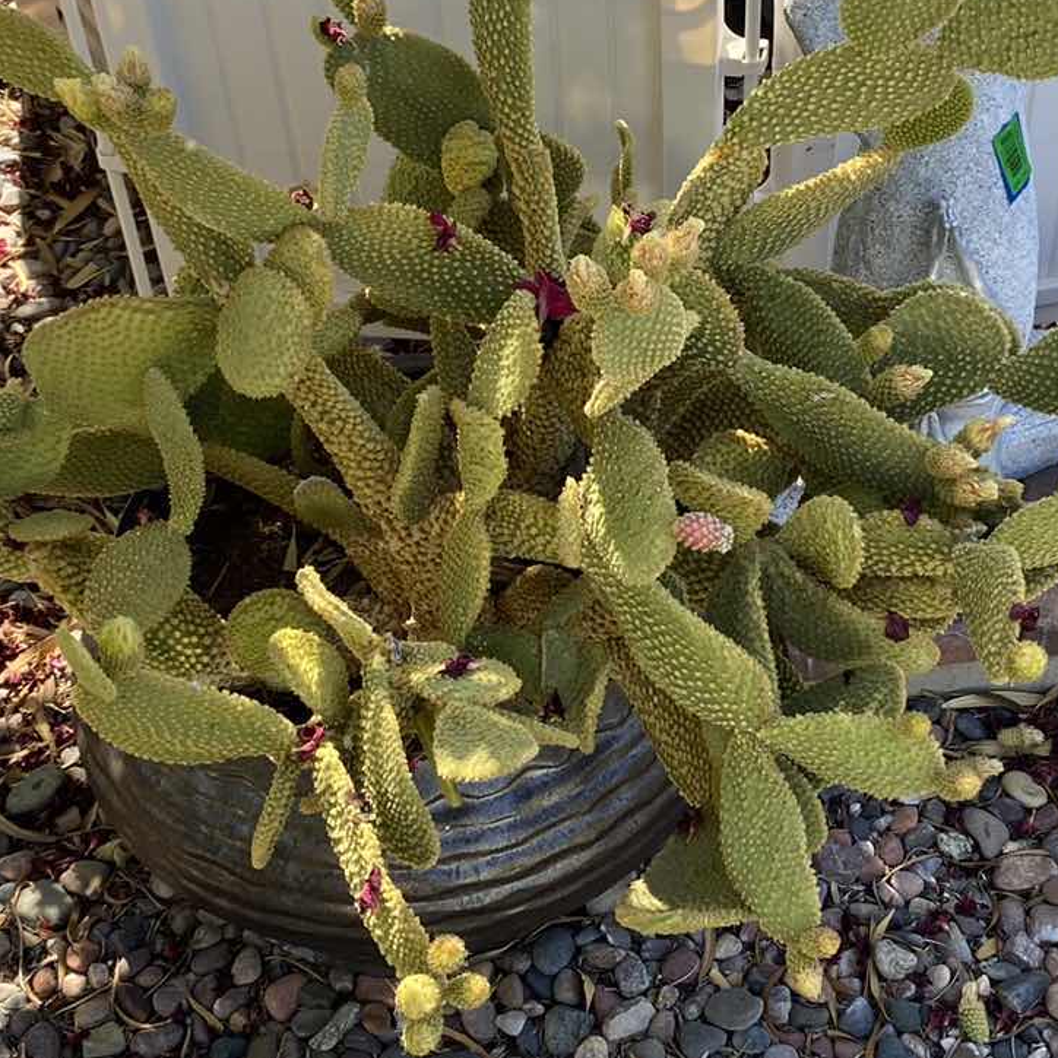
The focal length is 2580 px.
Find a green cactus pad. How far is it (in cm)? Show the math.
Pixel: (119, 355)
Endpoints: (32, 379), (214, 330)
Size in pixels = sqrt((214 - 32)^2 + (379 - 330)^2) = 188 px
Real size ≈ 13.2 cm
Depth = focal length * real size / size in pixels = 2580 * 13.2 / 188 = 181.1 cm
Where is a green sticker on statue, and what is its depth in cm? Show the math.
Pixel: (1011, 157)
Endpoints: (1009, 120), (1014, 199)
Size in pixels = sqrt((1014 - 1009)^2 + (199 - 120)^2) = 79 px
Real size ≈ 7.1 cm
Depth = focal length * real size / size in pixels = 2580 * 7.1 / 79 = 231.9 cm
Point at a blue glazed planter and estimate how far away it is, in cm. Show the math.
Pixel: (474, 871)
Endpoints: (132, 845), (675, 823)
Size in pixels = sqrt((675 - 132)^2 + (845 - 823)^2) = 543 px
Real size ≈ 41.8 cm
Depth = focal length * real size / size in pixels = 2580 * 41.8 / 543 = 198.6 cm
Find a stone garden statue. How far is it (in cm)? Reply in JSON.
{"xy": [990, 151], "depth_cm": 228.6}
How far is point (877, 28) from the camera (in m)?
1.732
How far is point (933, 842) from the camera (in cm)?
234.5
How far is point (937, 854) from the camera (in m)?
2.337
